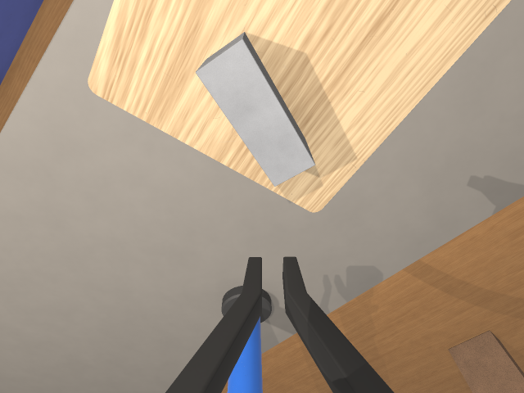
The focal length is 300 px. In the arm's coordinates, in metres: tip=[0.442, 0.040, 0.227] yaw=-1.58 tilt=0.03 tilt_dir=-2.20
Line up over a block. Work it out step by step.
Block: pixel (256, 110)
Where the gripper would land: (261, 118)
Offset right in the picture ≈ -0.004 m
Offset up in the picture ≈ 0.008 m
Picture right, in the arm's axes = (cos(yaw), sin(yaw)) = (cos(-1.58), sin(-1.58)) = (-0.009, -1.000)
Picture up, in the arm's axes = (-sin(yaw), cos(yaw)) = (1.000, -0.009)
Move = offset right × picture right + offset up × picture up = -0.004 × (-0.009, -1.000) + 0.008 × (1.000, -0.009) = (0.008, 0.004) m
Target = tip + move = (0.442, 0.040) + (0.008, 0.004) = (0.450, 0.044) m
Distance to move = √(0.008² + 0.004²) = 0.009 m
Lined up before the move (within 0.02 m)? 0.009 < 0.02, so yes
